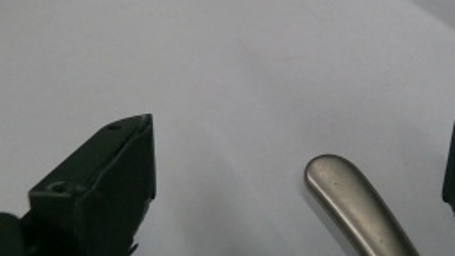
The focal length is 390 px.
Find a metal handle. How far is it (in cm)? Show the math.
Location: (340, 187)
Endpoints: (361, 255), (399, 228)
Size in pixels = sqrt((399 - 361)^2 + (255 - 228)^2) = 47 px
Physical size ≈ 1.4 cm
Depth = focal length * physical size / size in pixels = 390 * 1.4 / 47 = 11.6 cm
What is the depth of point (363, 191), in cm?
12.5
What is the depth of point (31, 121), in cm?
15.6
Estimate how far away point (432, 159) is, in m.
0.13
